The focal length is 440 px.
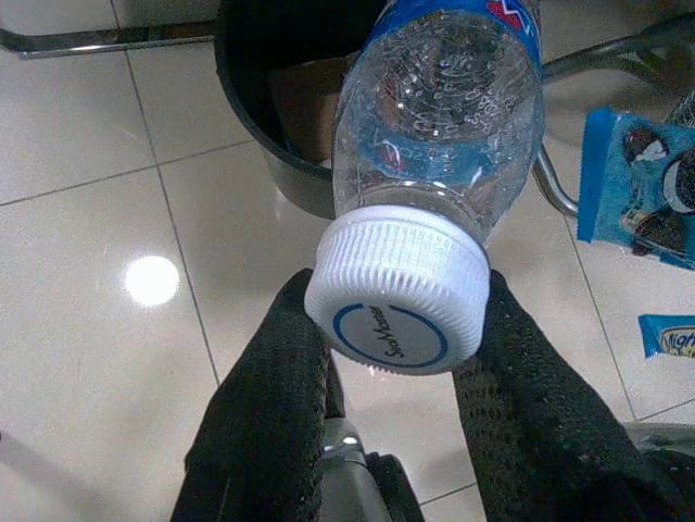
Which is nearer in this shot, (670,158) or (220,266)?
(670,158)

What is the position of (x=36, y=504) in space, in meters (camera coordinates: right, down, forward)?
(-0.405, 0.307, 0.551)

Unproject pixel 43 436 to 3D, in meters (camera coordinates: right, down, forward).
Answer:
(-0.403, 0.225, 0.561)

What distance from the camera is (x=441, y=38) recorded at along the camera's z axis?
10.4 centimetres

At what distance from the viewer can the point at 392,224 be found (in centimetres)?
6.6

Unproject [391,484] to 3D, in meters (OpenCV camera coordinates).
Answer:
(0.025, 0.147, 0.290)

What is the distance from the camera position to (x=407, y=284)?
0.06 meters

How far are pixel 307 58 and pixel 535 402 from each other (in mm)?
574

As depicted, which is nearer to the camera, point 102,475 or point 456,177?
point 456,177

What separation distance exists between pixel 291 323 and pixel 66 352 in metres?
0.63

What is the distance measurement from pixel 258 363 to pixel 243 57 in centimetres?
43.0

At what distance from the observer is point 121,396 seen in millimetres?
576

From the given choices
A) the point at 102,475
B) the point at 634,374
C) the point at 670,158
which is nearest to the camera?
the point at 670,158

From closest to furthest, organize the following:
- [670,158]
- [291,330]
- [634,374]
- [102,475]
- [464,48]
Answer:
1. [291,330]
2. [464,48]
3. [670,158]
4. [102,475]
5. [634,374]

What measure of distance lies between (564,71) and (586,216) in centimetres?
53.1

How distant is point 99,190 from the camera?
1.967 ft

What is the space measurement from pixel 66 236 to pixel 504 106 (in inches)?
25.53

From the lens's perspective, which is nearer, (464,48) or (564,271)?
(464,48)

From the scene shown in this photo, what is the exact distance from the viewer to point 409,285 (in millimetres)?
61

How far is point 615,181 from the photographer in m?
0.24

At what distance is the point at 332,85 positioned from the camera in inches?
22.75

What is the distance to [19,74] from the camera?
592 mm

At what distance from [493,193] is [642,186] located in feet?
0.62
